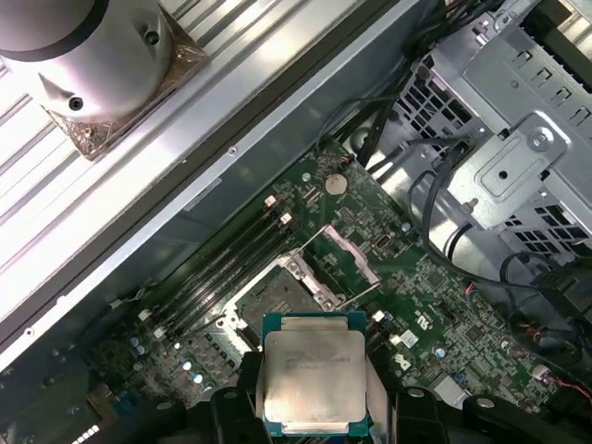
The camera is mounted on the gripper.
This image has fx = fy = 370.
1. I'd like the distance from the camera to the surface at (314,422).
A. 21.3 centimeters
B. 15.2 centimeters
B
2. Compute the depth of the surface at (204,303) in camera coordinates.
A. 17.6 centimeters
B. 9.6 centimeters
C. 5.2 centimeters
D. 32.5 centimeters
D
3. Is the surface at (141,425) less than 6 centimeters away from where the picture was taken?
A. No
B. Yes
A
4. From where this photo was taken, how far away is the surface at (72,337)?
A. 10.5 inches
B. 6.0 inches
A
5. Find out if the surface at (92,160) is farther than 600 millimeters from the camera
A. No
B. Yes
A
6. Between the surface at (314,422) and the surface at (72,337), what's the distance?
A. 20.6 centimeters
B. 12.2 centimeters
A
